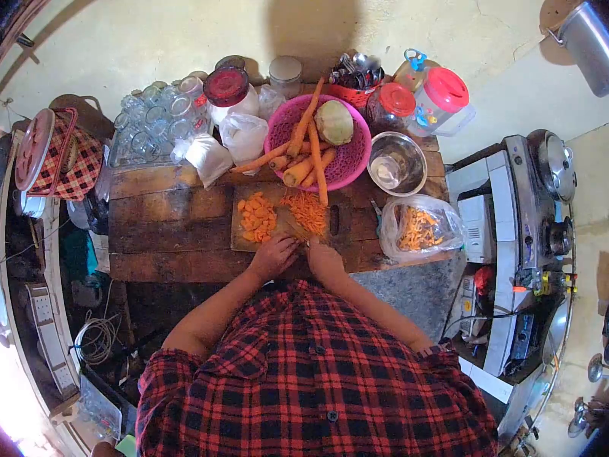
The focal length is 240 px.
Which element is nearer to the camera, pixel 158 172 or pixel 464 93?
pixel 464 93

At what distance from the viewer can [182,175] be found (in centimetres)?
59.7

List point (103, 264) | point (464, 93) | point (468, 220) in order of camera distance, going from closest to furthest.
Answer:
point (464, 93), point (103, 264), point (468, 220)

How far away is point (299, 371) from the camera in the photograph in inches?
7.85

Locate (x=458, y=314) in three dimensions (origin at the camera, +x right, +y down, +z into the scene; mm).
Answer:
(1213, 683, 1476)

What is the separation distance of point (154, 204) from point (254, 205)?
0.32 meters

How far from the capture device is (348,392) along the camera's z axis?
17.8 centimetres

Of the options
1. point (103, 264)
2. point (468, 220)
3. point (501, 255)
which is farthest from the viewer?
point (468, 220)

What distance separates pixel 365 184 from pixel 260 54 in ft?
1.58

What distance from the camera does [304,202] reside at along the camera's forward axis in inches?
22.88

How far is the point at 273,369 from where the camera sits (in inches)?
7.92

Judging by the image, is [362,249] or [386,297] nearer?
[362,249]

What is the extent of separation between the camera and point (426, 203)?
1.881ft

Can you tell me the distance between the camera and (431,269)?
4.846 feet

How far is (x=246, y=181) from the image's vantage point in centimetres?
60.7

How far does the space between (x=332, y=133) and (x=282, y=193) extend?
196 millimetres

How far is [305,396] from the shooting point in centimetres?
17.2

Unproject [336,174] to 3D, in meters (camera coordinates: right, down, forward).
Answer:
(0.086, -0.146, 0.618)

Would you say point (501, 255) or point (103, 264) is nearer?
point (501, 255)

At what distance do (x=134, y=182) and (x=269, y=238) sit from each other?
48.2 cm

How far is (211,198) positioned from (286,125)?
284 mm

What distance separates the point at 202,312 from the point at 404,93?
70.6cm

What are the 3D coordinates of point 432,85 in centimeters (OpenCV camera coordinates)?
(31.9, -35.3, 43.9)
